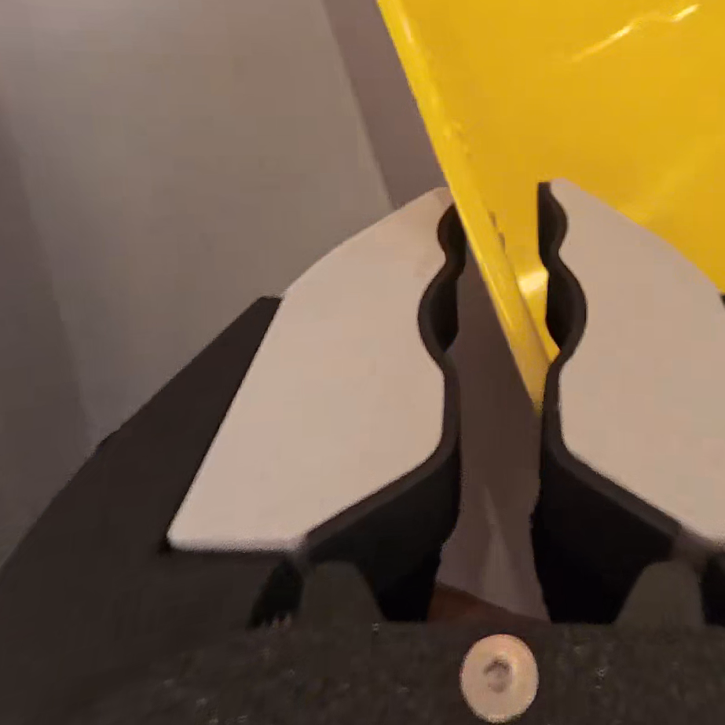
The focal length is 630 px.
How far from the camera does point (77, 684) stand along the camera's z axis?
65 millimetres

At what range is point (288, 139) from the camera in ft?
0.771

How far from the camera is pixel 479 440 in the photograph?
19.1 centimetres

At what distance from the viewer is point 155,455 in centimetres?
8.1

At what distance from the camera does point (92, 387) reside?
0.224 m

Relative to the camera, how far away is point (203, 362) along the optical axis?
9.1 centimetres

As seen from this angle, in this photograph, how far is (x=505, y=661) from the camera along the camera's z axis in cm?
5.6

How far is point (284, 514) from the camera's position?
0.238 ft

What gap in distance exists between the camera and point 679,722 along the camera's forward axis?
49mm
